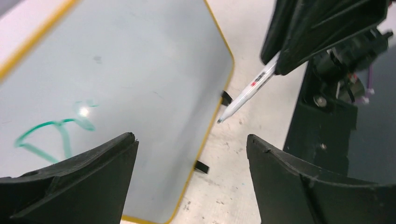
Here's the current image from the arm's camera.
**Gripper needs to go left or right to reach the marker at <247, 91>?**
right

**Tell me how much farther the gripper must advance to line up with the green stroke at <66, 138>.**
approx. 2.0 centimeters

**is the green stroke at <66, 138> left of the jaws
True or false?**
true

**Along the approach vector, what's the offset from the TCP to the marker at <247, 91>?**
approx. 4.1 centimeters

